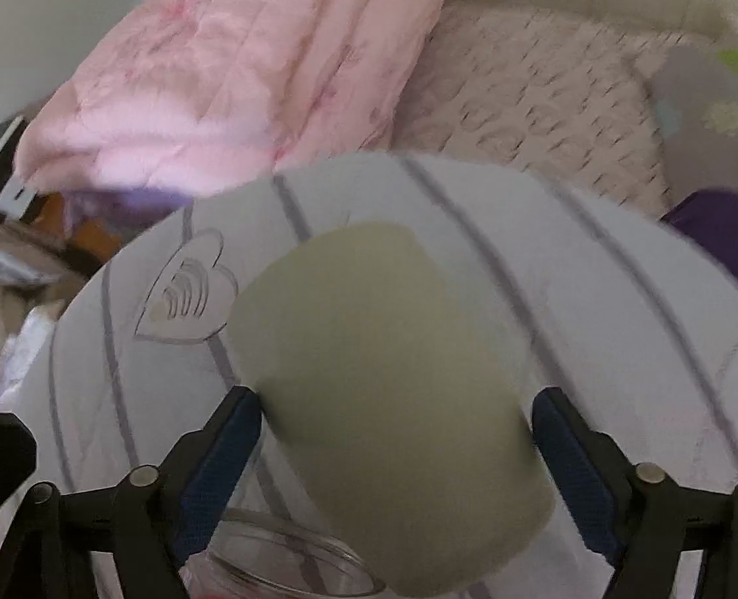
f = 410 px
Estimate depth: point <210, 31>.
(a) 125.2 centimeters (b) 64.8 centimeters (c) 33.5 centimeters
b
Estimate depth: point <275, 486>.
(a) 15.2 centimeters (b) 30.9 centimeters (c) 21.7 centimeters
a
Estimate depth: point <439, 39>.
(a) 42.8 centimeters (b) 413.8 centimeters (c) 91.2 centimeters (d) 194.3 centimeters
c
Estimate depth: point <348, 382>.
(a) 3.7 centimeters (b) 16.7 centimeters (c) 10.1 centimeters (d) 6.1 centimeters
c
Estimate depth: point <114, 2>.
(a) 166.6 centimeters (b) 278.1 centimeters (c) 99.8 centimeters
a
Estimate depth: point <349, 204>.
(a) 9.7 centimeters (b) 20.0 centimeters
b
